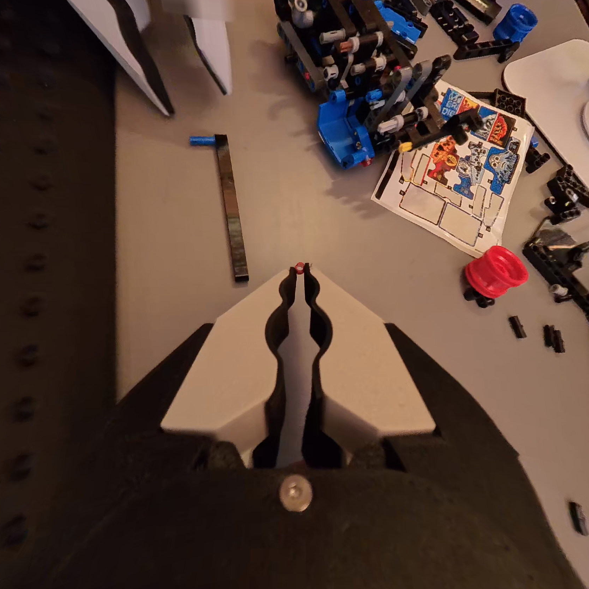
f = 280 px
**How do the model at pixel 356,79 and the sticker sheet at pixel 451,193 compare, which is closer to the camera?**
model

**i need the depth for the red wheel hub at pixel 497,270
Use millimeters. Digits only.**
177

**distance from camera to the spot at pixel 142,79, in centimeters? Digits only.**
16.6

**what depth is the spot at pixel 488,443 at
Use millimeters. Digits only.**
60

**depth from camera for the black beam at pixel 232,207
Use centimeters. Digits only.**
17.9

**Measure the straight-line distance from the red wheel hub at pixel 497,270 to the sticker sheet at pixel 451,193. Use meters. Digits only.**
0.078

